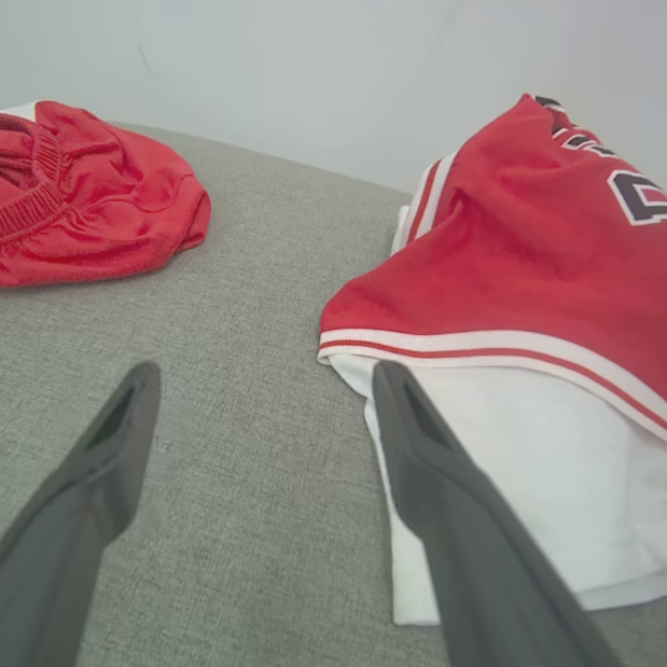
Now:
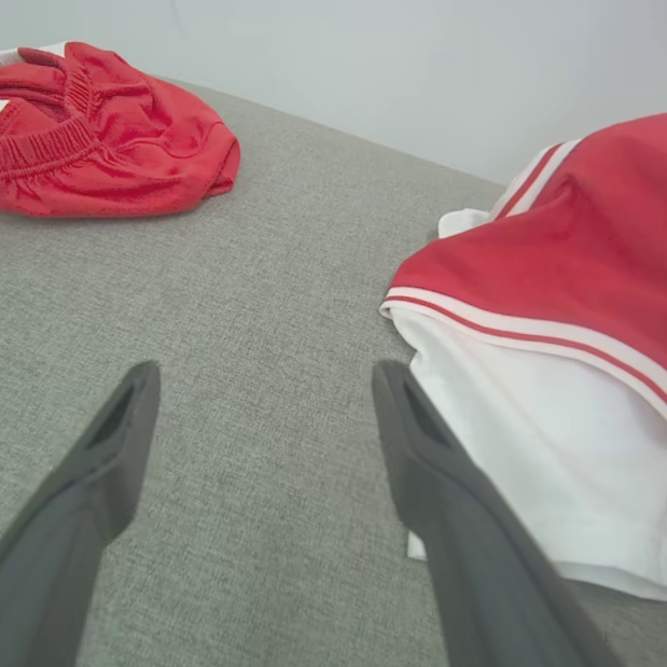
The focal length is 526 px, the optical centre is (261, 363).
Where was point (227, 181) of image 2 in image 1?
[198, 234]
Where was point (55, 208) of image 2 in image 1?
[23, 278]
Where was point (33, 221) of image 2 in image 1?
[4, 290]
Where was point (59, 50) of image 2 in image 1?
[29, 111]
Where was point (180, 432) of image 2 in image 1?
[154, 505]
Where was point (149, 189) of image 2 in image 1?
[117, 251]
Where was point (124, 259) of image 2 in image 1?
[95, 323]
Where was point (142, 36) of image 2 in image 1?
[117, 83]
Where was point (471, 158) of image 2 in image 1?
hidden
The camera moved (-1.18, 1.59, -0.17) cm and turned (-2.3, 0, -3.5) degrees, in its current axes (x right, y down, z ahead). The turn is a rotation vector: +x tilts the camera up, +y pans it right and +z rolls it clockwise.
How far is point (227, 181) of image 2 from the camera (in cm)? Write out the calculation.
Match in image 1: (198, 234)
Lens distortion: small
With the camera's turn undone = (198, 234) rotated by (2.3, 0, 3.5) degrees = (206, 208)
Shift in y = 208 - 181 = 27 px
Pixels from centre = 208 - 363 = -155 px
Depth = (focal length * move down - pixels from centre * move ahead) / shift = (526 * 1.59 - (-155) * (-0.17)) / 27 = (836.34 - 26.35) / 27 = 809.99 / 27 = 30.0 cm
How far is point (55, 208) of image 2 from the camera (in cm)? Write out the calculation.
Match in image 1: (23, 278)
Lens distortion: small
With the camera's turn undone = (23, 278) rotated by (2.3, 0, 3.5) degrees = (27, 242)
Shift in y = 242 - 208 = 34 px
Pixels from centre = 242 - 363 = -121 px
Depth = (focal length * move down - pixels from centre * move ahead) / shift = (526 * 1.59 - (-121) * (-0.17)) / 34 = (836.34 - 20.57) / 34 = 815.77 / 34 = 24.0 cm
